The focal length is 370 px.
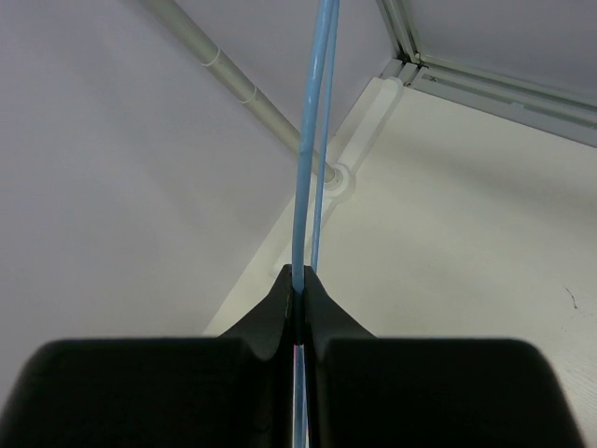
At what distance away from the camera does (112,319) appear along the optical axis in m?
0.477

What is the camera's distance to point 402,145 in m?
0.552

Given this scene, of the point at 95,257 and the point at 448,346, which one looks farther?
the point at 95,257

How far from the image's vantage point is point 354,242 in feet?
1.784

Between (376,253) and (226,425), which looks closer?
(226,425)

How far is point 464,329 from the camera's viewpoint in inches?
17.38

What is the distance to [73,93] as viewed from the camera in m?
0.327

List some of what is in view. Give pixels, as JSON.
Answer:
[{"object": "hanger", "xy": [307, 140]}]

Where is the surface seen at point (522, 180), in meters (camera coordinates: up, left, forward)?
(0.060, -0.279, 0.458)

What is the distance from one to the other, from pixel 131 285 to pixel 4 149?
0.217 meters

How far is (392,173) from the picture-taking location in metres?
0.547

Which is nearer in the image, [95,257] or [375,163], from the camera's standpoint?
[95,257]

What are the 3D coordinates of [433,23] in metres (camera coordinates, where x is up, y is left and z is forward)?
(0.302, -0.194, 0.536)

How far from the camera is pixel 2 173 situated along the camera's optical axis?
1.044 feet

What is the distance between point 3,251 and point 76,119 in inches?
5.77

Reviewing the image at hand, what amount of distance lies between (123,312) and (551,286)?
1.740 ft

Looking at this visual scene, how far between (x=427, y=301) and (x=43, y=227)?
0.446 metres

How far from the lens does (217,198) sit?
50.5cm
